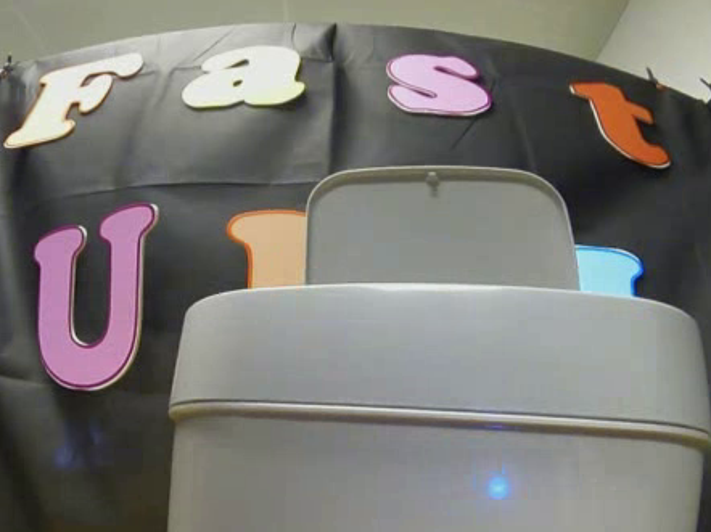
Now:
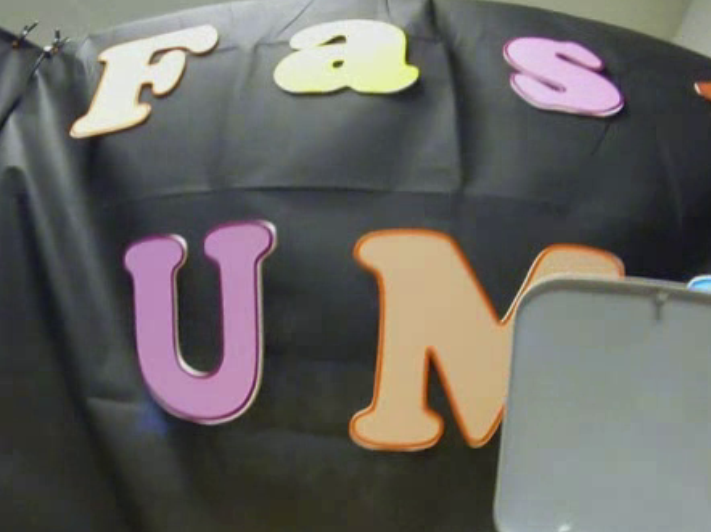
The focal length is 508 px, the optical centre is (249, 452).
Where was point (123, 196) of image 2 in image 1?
[41, 197]
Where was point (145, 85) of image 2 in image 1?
[73, 104]
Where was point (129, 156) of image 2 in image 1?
[51, 162]
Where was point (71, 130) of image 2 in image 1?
[5, 142]
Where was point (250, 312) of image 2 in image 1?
[131, 281]
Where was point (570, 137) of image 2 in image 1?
[433, 134]
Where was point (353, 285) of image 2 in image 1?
[227, 262]
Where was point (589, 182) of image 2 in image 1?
hidden
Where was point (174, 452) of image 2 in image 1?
[64, 423]
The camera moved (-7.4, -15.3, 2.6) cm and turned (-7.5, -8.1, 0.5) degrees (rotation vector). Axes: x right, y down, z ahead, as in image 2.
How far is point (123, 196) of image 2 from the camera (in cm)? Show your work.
Match in image 1: (41, 197)
Lens distortion: too large to triangulate
Estimated depth ≈ 70.1 cm
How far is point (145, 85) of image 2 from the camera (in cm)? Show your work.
Match in image 1: (73, 104)
Lens distortion: too large to triangulate
Estimated depth ≈ 67.0 cm
